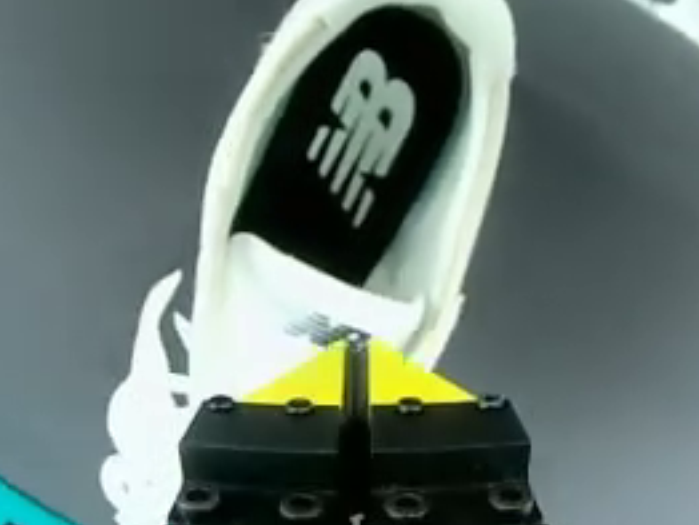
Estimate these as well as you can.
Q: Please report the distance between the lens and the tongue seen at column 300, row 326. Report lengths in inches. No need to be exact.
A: Roughly 6 inches from the viewpoint.
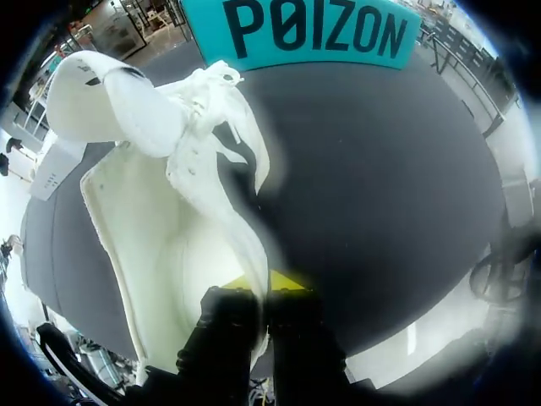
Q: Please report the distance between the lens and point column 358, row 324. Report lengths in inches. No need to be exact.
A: Roughly 5 inches from the viewpoint.
